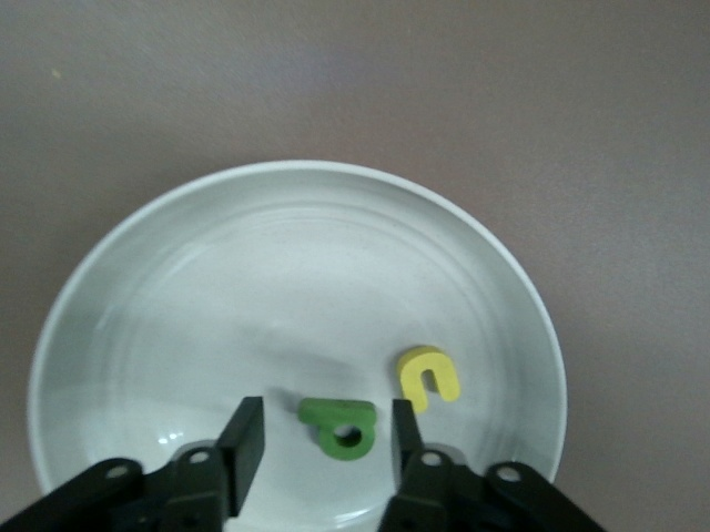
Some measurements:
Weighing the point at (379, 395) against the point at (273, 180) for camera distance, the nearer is the point at (273, 180).
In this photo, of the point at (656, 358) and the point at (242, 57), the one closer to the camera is the point at (242, 57).
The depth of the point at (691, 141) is 17.6 cm.
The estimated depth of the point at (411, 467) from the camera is 11.3 cm.
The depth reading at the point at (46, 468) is 15.5 cm.
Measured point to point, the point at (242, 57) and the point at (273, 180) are 5.3 cm apart.
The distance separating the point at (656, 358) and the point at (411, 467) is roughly 14.4 cm.
